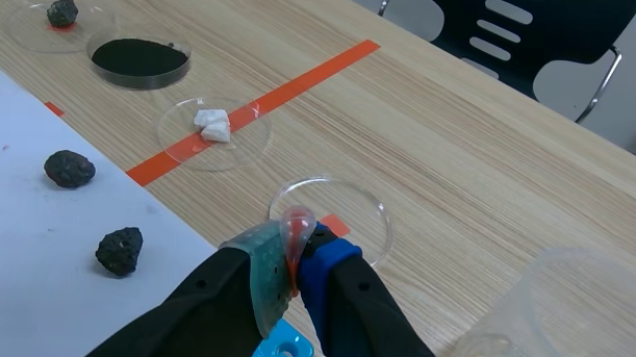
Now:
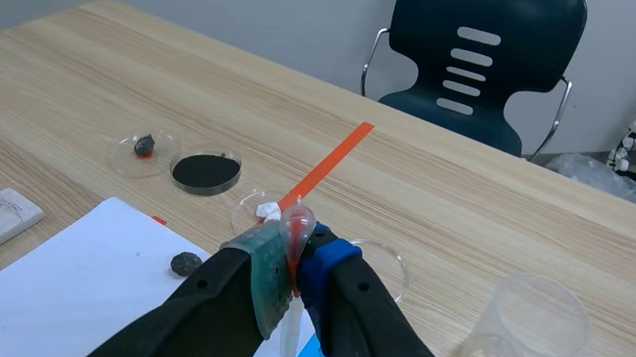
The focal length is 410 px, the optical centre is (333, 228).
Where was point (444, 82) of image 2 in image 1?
[472, 39]
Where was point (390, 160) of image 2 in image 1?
[394, 89]
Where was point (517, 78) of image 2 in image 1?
[557, 43]
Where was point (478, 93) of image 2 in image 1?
[508, 57]
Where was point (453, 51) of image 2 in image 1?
[488, 0]
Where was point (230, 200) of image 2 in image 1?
[164, 100]
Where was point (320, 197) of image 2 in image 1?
[289, 115]
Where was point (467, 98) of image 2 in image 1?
[495, 61]
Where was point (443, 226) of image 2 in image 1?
[451, 179]
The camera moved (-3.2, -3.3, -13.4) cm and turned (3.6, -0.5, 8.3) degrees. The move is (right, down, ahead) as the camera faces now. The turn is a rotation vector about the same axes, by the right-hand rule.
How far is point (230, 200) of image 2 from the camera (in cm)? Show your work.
Same point in image 1: (164, 100)
Lens distortion: small
Corrected for the turn = (164, 100) rotated by (-3.6, 0.5, -8.3) degrees = (156, 153)
Shift in x = 156 - 230 = -74 px
Pixels from centre = 156 - 333 = -177 px
Depth = (focal length × move right - pixels from centre × move ahead) / shift = (410 × (-3.2) - (-177) × (-13.4)) / (-74) = (-1312 - 2371.8) / (-74) = -3683.8 / (-74) = 49.8 cm
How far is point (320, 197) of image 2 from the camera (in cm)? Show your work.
Same point in image 1: (289, 115)
Lens distortion: small
Corrected for the turn = (289, 115) rotated by (-3.6, 0.5, -8.3) degrees = (279, 149)
Shift in y = 149 - 197 = -48 px
Pixels from centre = 149 - 228 = -79 px
Depth = (focal length × move down - pixels from centre × move ahead) / shift = (410 × (-3.3) - (-79) × (-13.4)) / (-48) = (-1353 - 1058.6) / (-48) = -2411.6 / (-48) = 50.2 cm
